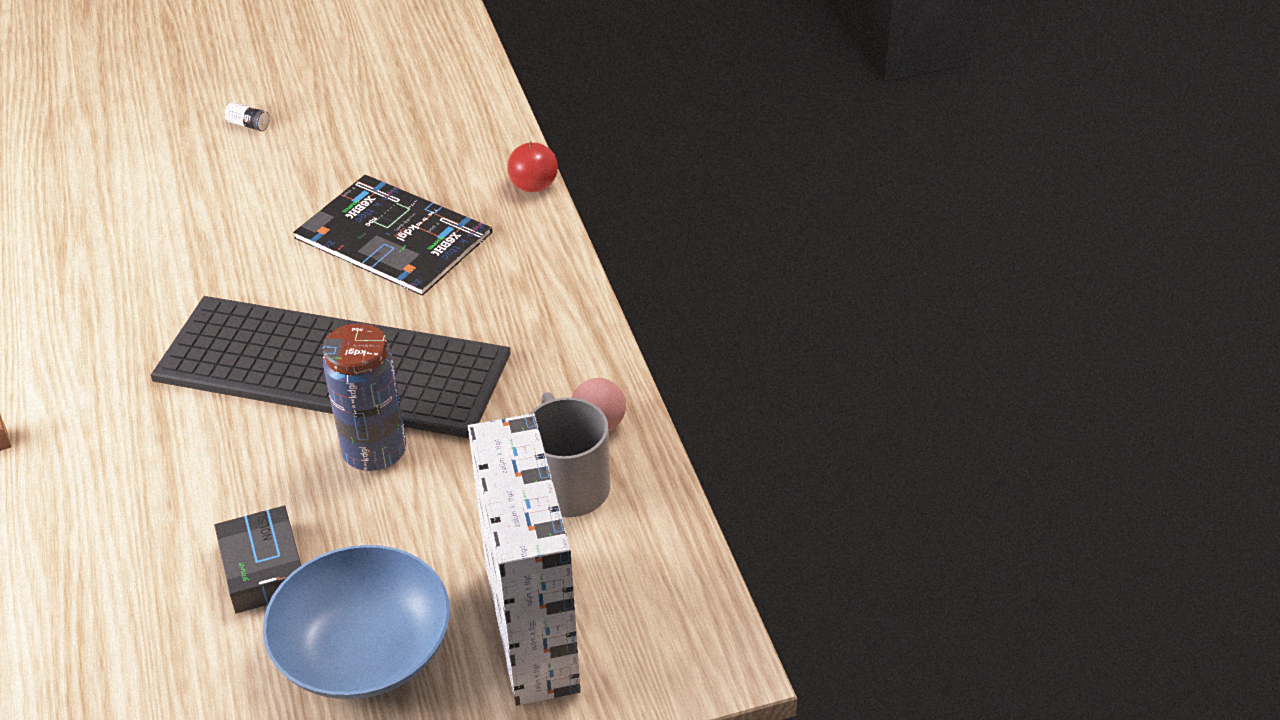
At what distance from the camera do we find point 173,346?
175.6 cm

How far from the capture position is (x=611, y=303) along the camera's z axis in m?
1.816

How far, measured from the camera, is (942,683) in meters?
2.238

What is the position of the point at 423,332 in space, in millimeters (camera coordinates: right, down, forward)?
(-234, -30, 1766)

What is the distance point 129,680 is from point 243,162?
2.519ft

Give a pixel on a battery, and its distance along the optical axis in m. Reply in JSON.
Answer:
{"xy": [247, 116], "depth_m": 2.048}

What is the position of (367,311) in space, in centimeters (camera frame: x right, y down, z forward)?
(-30.3, -5.4, 181.3)

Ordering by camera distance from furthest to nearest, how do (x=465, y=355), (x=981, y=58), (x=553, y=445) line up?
(x=981, y=58) > (x=465, y=355) > (x=553, y=445)

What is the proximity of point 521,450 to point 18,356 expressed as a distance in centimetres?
69.4

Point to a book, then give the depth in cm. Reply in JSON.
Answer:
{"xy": [393, 234], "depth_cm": 189.4}

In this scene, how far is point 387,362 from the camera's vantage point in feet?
5.126

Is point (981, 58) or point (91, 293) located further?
point (981, 58)

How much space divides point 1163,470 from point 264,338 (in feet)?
4.725

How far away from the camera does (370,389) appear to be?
1.557 m

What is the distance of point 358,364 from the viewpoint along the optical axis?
5.040 ft

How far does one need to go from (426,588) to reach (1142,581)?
4.155 ft

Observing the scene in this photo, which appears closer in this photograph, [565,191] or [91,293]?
[91,293]

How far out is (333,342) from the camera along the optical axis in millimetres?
1557

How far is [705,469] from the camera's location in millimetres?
2530
